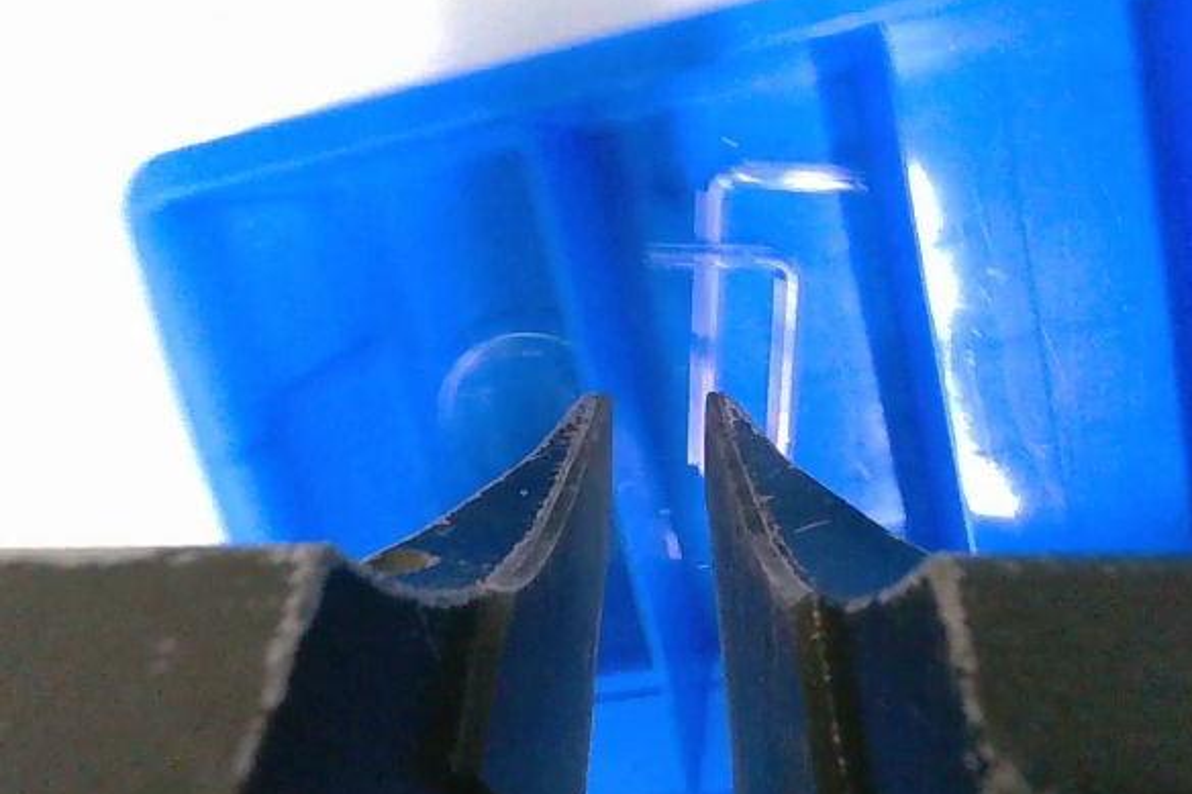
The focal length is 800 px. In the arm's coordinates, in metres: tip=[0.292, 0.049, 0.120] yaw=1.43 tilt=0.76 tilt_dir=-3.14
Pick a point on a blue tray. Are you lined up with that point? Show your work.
Blue tray: at (964, 211)
Going straight down, the gripper lands at: (704, 330)
Error right in the image ~ 0.077 m
Error up in the image ~ 0.036 m
Image right, in the arm's axes = (cos(yaw), sin(yaw)) = (cos(1.43), sin(1.43)) = (0.140, 0.990)
Image up, in the arm's axes = (-sin(yaw), cos(yaw)) = (-0.990, 0.140)
Move = error right * image right + error up * image up = 0.077 * (0.140, 0.990) + 0.036 * (-0.990, 0.140) = (-0.025, 0.081) m
Goal = tip + move = (0.292, 0.049) + (-0.025, 0.081) = (0.267, 0.130) m
Length of the move = sqrt((-0.025)**2 + 0.081**2) = 0.085 m
Lined up (within 0.02 m)? 0.085 >= 0.02, so no
